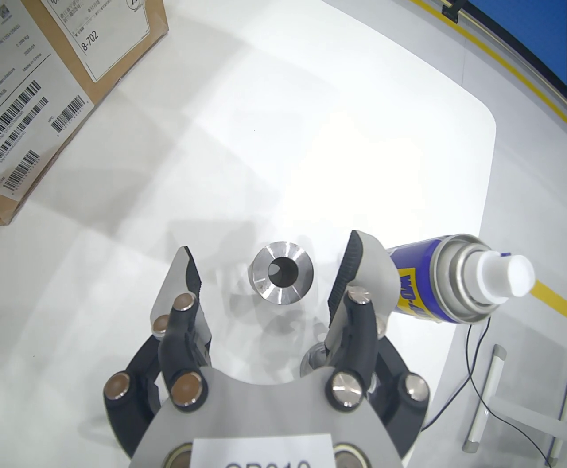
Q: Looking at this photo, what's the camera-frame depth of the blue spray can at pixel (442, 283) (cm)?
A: Looks like 9.6 centimetres.
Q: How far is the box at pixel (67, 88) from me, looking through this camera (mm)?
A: The camera is 140 millimetres from the box at pixel (67, 88).
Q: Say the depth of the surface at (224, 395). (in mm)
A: Looks like 57 millimetres.
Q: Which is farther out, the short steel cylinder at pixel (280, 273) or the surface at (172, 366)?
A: The more distant is the short steel cylinder at pixel (280, 273).
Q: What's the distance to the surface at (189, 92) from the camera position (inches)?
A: Roughly 7.6 inches.
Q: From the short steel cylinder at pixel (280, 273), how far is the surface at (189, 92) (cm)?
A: roughly 18.7 centimetres
